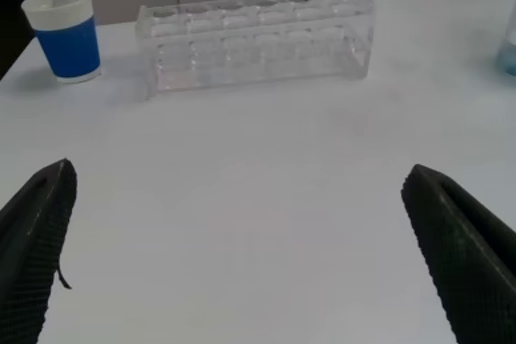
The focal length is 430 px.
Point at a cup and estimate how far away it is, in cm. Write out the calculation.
Position in the image: (63, 24)
Edge pixels: (57, 6), (67, 81)
Apparent size = √((67 − 57)² + (81 − 6)²) = 76 px
Actual size ≈ 8.7 cm
Depth = focal length × actual size / apparent size = 430 × 8.7 / 76 = 49.2 cm
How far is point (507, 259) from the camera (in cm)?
8.6
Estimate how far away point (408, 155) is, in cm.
35.2
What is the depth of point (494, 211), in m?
0.298
